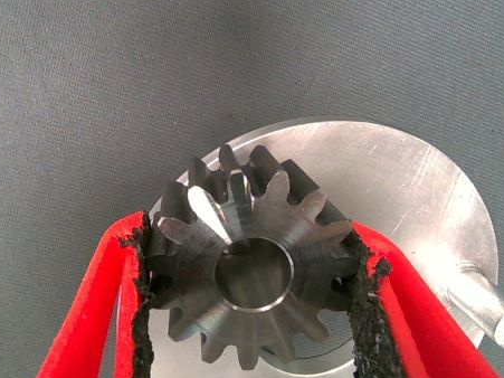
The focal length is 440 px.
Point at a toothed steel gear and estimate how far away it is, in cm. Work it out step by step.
Pixel: (247, 256)
Endpoints: (168, 185), (322, 340)
Span in pixels = √((322 − 168)² + (340 − 185)²) = 218 px
Actual span ≈ 4.6 cm
Depth = focal length × actual span ÷ span in pixels = 440 × 4.6 ÷ 218 = 9.3 cm
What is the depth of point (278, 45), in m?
0.131
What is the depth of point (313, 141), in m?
0.129
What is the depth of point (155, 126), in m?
0.132
